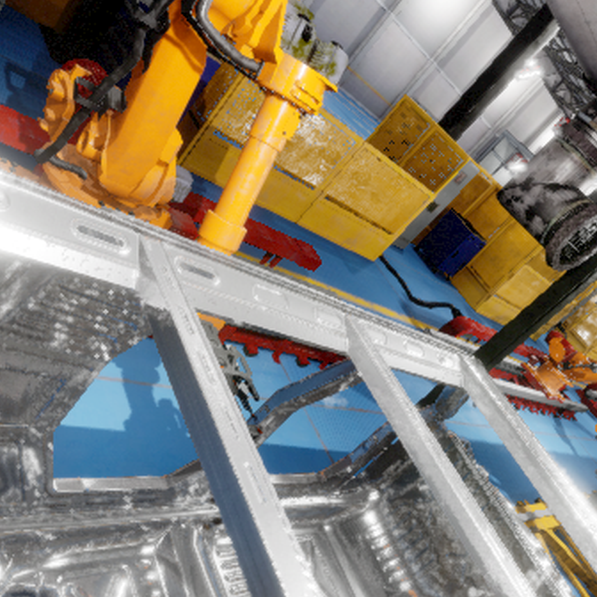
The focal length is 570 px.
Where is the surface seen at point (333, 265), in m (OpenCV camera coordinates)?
(0.52, -0.44, 8.04)

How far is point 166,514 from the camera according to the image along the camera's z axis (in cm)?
244

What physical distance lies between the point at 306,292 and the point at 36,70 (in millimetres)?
5860

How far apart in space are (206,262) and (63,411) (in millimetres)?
808

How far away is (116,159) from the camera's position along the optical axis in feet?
9.64

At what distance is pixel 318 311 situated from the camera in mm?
1471

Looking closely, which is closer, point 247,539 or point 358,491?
point 247,539

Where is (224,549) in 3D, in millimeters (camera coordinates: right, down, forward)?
(-342, 1200, 2671)

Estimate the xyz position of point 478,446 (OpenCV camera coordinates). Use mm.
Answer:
(2238, 1839, 6735)

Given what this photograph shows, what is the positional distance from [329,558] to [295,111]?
7.63 ft

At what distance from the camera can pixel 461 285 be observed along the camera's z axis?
12895 millimetres

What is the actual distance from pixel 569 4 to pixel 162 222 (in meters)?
2.73

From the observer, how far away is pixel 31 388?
1.60 metres

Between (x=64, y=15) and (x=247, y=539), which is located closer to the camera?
(x=247, y=539)

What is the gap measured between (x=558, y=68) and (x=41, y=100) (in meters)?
36.2

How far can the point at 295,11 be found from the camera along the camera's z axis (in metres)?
2.55

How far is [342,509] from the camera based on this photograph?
10.8 feet

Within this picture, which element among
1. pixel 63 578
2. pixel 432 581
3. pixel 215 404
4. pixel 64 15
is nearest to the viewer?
pixel 215 404

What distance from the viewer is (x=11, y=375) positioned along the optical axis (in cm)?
154

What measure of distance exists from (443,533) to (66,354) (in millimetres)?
2354

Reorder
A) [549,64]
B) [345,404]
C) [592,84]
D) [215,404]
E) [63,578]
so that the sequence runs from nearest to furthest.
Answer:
[215,404] → [63,578] → [592,84] → [345,404] → [549,64]

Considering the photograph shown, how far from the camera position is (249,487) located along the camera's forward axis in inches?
31.7
